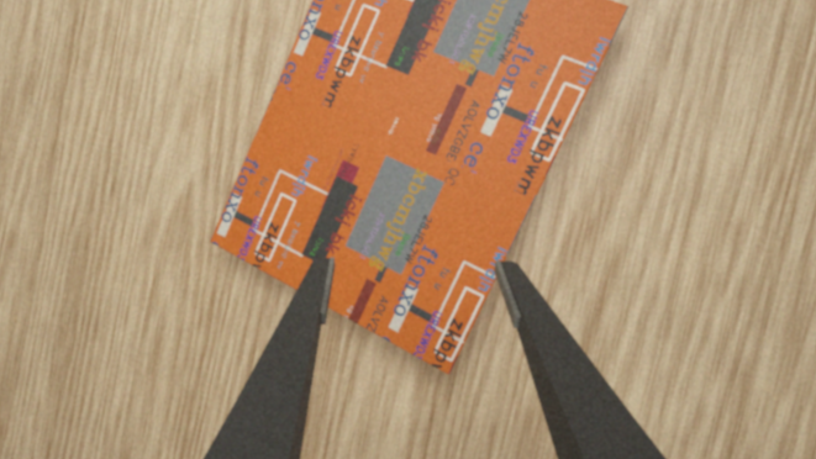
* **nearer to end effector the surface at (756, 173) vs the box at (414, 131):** the box at (414, 131)
